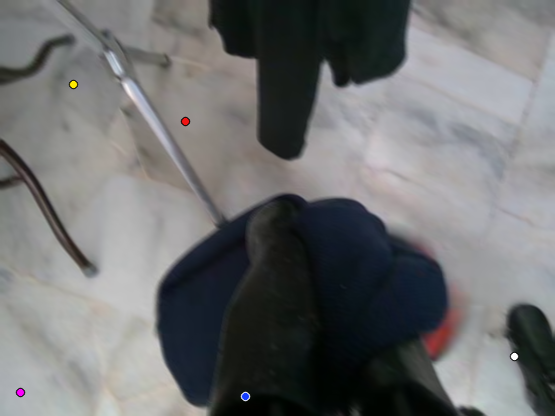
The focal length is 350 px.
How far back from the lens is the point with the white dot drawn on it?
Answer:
631 millimetres
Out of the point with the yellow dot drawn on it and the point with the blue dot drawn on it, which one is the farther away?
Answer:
the point with the yellow dot drawn on it
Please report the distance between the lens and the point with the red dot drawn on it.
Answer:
826 millimetres
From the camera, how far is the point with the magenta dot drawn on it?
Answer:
728 millimetres
